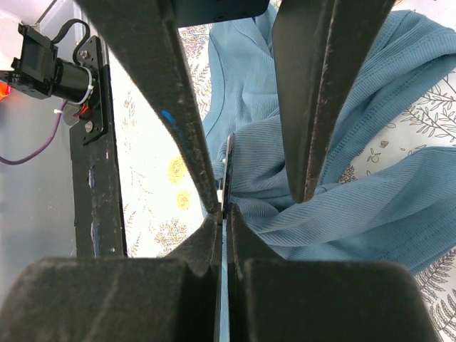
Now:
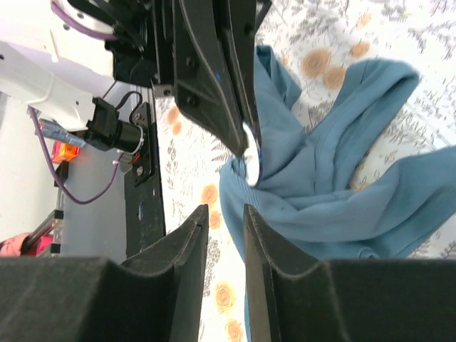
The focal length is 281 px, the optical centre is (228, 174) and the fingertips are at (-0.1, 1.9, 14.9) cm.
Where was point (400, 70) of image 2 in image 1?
[445, 43]
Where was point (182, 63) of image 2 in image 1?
out of view
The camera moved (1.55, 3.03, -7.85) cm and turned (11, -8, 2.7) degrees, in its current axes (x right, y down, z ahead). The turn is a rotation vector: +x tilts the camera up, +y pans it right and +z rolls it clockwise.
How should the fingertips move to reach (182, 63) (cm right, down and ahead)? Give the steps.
Match in image 1: out of view, so can't triangulate
Estimated depth ≈ 19.7 cm
Right of the camera = (x − centre x) × depth ÷ focal length = (182 − 228) × 19.7 ÷ 281 = -3.2 cm
Down from the camera = (y − centre y) × depth ÷ focal length = (63 − 174) × 19.7 ÷ 281 = -7.8 cm
From the fingertips = (right, down, depth) − fingertips = (-3.2, -7.8, 19.7) − (-0.1, 1.9, 14.9) = (-3.1, -9.7, 4.8) cm
Would closing now pinch that exact spot? no
